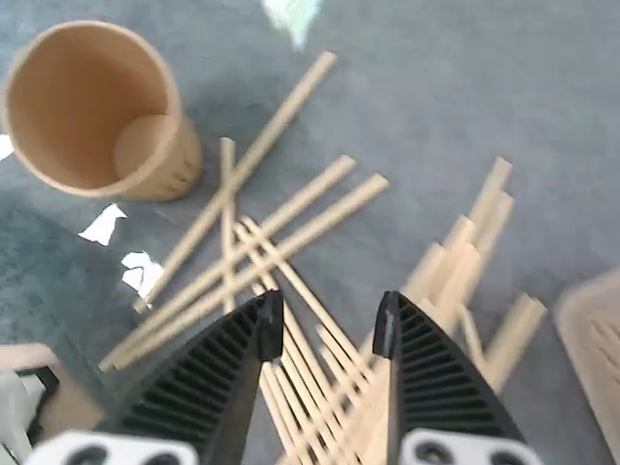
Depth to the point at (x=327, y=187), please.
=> 27.7 centimeters
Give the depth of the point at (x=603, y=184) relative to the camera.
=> 27.9 centimeters
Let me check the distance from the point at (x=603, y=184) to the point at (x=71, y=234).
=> 33.4 centimeters
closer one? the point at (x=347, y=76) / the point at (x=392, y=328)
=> The point at (x=392, y=328)
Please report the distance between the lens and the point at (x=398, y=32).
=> 28.8 centimeters
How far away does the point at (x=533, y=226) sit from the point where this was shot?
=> 27.5 centimeters
